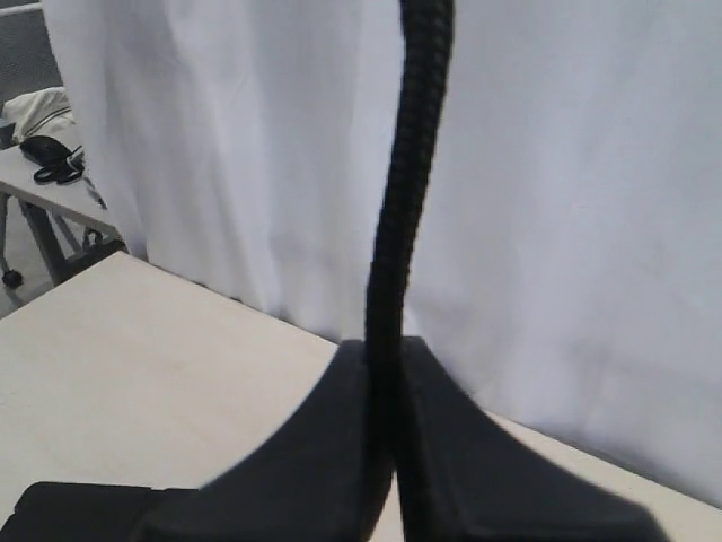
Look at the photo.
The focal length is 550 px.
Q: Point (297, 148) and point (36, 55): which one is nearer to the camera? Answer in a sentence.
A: Of point (297, 148) and point (36, 55), the shallower in depth is point (297, 148).
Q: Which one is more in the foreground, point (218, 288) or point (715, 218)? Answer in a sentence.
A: Looking at point (218, 288) and point (715, 218), the camera sits closer to point (715, 218).
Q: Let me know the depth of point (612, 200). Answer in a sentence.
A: Seen from the camera, point (612, 200) lies at a depth of 41.0 centimeters.
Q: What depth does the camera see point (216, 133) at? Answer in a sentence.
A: Relative to the camera, point (216, 133) sits at a depth of 56.8 centimeters.
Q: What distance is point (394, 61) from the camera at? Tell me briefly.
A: Judging by eye, point (394, 61) is 44.5 centimeters from the camera.
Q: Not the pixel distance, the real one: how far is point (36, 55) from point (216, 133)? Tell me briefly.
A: As the crow flies, point (36, 55) to point (216, 133) is 164.0 centimeters.
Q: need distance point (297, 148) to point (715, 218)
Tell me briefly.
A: The distance of point (297, 148) from point (715, 218) is about 35.7 centimeters.
